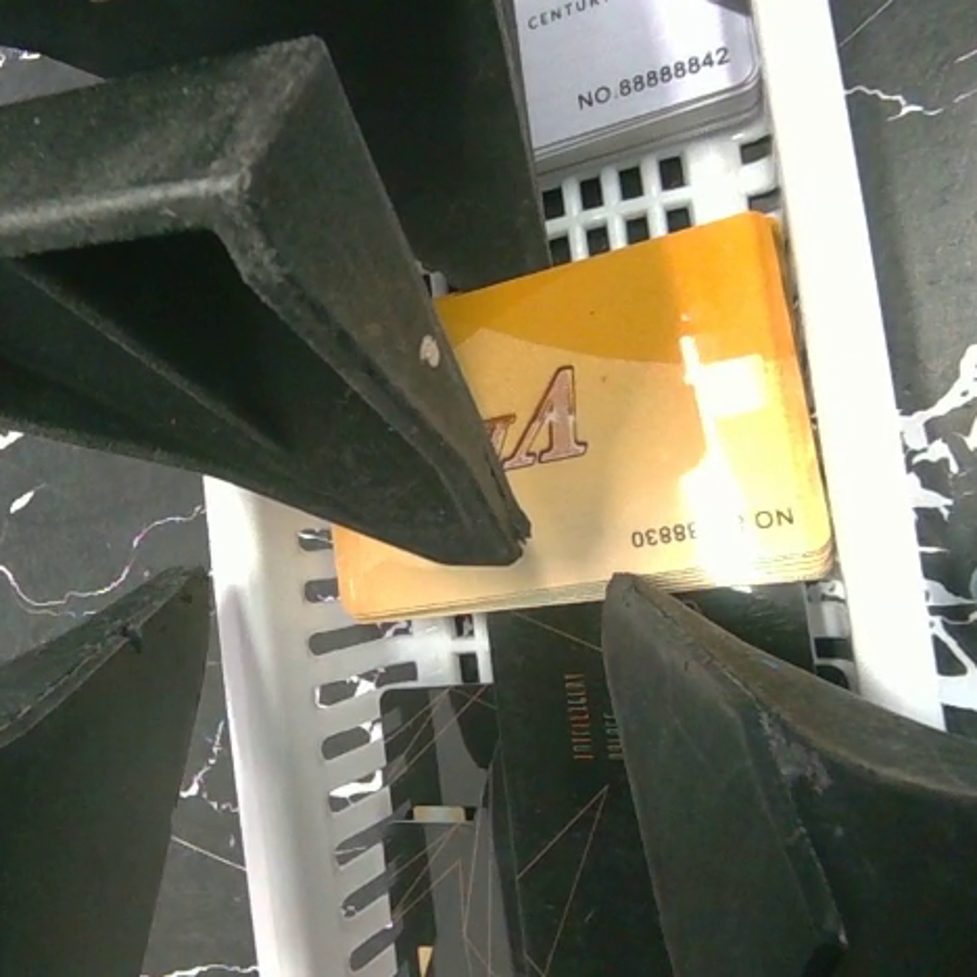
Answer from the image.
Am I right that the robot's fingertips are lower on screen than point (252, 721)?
no
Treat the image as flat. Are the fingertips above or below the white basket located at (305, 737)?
above
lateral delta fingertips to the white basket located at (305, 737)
17 mm left
